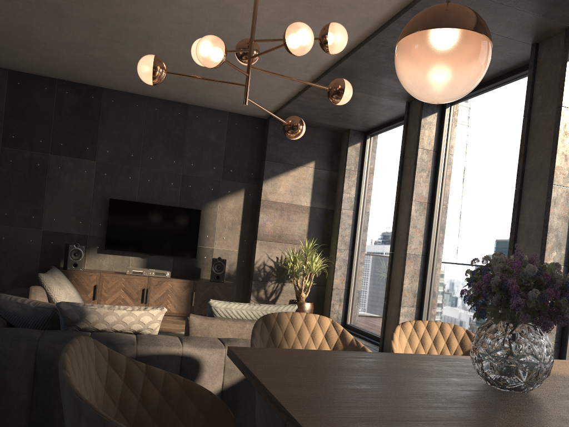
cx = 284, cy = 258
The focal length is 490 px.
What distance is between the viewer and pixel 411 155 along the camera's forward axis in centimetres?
571

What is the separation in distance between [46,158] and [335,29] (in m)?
4.93

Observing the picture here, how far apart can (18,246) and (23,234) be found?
0.57 ft

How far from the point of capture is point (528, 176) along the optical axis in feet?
13.2

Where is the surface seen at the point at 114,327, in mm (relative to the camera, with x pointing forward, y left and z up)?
(2438, 843, -341)

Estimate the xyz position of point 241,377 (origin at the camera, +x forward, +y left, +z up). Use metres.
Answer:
(2.43, 0.21, -0.59)

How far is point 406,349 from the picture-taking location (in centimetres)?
221

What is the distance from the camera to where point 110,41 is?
511 cm

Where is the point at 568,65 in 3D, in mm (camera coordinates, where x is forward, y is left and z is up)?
(3720, -2150, 1464)

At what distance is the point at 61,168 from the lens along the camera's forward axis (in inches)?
261

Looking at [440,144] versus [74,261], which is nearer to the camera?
[440,144]

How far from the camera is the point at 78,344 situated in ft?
3.68

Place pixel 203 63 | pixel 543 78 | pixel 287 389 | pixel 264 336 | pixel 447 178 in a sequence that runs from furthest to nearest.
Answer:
1. pixel 447 178
2. pixel 543 78
3. pixel 203 63
4. pixel 264 336
5. pixel 287 389

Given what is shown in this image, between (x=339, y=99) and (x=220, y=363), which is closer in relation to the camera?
(x=220, y=363)

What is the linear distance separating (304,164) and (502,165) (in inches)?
133

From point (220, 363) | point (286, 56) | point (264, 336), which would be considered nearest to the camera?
point (264, 336)

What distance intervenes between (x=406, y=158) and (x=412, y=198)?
0.56 meters

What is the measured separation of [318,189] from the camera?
7.59 metres

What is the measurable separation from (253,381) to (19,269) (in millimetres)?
6316

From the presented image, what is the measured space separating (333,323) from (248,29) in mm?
3383

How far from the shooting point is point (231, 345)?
97.7 inches

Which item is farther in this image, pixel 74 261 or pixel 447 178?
pixel 74 261

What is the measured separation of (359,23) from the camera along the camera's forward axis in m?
4.13
